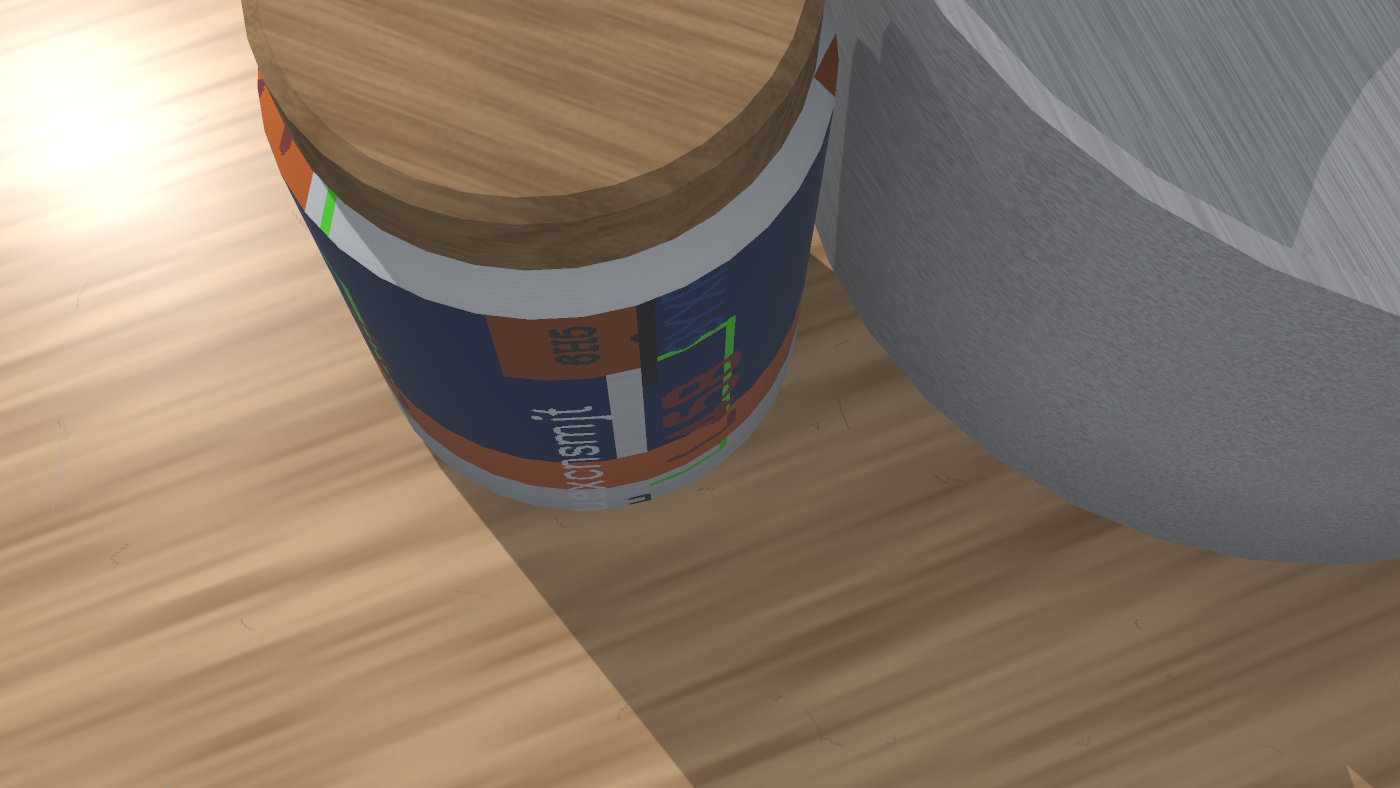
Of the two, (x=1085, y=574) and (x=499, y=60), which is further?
(x=1085, y=574)

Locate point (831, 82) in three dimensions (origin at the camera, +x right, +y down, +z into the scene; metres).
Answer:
(0.015, -0.036, 0.186)

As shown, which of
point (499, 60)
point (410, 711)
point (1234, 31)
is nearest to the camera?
point (499, 60)

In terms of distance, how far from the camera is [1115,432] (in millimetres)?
222

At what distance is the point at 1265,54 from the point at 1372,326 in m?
0.126

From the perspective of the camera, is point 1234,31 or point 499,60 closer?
point 499,60

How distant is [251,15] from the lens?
0.548 feet

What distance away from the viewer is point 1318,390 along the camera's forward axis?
0.185 m

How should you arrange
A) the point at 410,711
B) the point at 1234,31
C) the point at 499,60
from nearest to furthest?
the point at 499,60 → the point at 410,711 → the point at 1234,31

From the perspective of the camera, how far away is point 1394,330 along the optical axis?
16.6 cm

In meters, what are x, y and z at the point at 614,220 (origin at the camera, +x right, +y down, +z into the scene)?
(-0.009, -0.018, 0.162)

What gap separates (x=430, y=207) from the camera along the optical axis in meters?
0.160

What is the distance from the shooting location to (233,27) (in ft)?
0.931

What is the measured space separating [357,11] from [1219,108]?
166 millimetres

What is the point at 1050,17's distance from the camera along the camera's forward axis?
0.281 meters

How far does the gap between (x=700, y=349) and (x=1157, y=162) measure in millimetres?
111

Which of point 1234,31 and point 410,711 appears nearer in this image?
point 410,711

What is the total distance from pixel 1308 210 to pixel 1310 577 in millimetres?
62

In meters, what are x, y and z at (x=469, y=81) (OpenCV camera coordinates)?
(-0.023, -0.032, 0.163)

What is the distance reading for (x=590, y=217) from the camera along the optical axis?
160 millimetres

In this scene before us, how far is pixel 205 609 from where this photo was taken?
24.8 centimetres

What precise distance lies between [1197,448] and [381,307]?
0.108m

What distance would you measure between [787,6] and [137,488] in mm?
143
